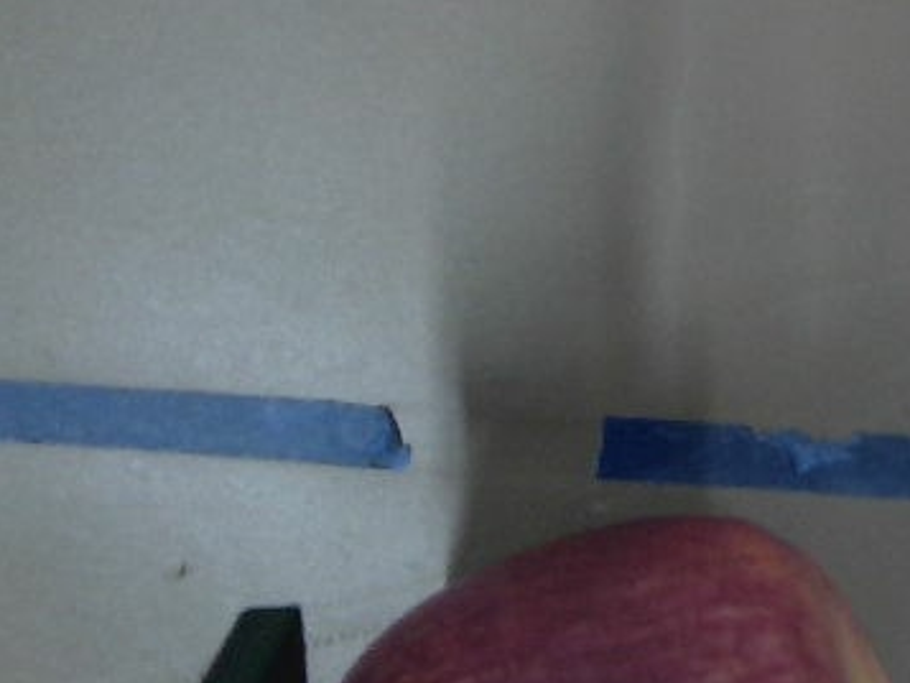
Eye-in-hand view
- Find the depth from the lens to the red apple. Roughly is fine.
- 14 centimetres.
